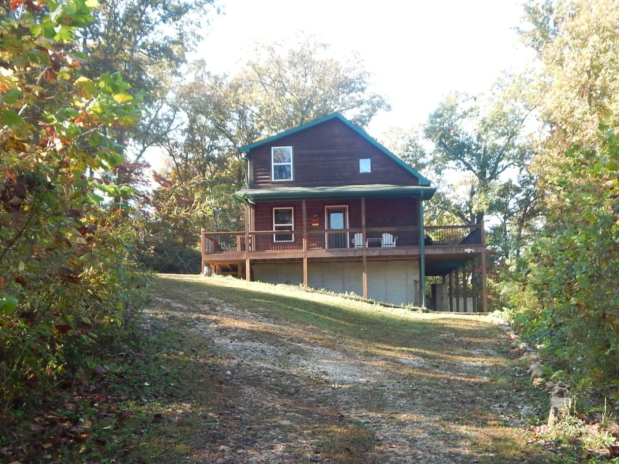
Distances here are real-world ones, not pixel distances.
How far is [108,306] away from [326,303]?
11345 millimetres

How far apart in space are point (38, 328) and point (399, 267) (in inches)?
834

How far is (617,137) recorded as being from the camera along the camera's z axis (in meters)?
5.69

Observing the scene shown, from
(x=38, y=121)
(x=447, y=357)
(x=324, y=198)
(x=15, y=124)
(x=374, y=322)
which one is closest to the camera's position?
(x=15, y=124)

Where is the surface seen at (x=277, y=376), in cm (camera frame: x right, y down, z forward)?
(-45, 205, 902)

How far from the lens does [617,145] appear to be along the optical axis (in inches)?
226

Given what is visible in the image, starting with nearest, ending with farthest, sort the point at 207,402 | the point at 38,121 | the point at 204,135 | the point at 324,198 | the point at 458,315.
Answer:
the point at 38,121
the point at 207,402
the point at 458,315
the point at 324,198
the point at 204,135

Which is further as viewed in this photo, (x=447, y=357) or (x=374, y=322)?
(x=374, y=322)

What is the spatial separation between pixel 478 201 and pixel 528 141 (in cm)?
669

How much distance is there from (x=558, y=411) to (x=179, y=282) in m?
12.8

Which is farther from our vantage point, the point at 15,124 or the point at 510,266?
the point at 510,266

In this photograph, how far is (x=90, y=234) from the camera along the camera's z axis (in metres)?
5.87

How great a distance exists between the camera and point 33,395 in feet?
18.5

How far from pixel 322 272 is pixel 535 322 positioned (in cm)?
1561

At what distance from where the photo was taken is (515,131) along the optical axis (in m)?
38.4

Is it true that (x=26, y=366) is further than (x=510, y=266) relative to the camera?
No

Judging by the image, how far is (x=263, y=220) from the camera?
27.2m

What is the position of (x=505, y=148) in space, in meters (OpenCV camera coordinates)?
(12.01, -5.06, 39.63)

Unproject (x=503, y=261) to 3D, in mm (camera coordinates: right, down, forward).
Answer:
(6627, 1025, 21734)

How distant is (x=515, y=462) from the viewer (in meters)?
5.65

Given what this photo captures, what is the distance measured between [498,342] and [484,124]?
27.1 m

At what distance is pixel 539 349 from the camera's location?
10.5m

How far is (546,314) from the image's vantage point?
30.2 ft
